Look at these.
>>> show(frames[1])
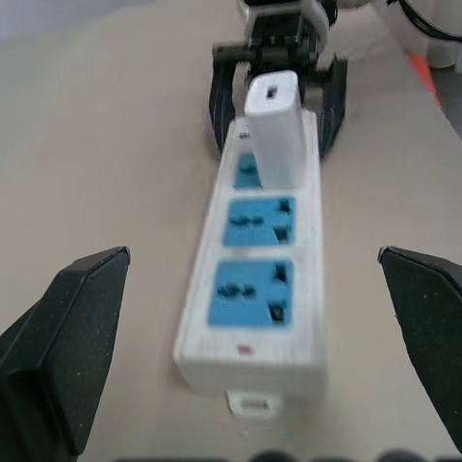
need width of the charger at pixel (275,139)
2.5 cm
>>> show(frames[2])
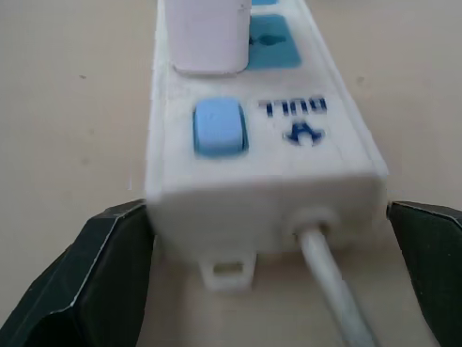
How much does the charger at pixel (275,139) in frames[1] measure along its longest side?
5.7 cm
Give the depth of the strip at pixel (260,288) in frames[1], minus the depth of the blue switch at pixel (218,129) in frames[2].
6.9 cm
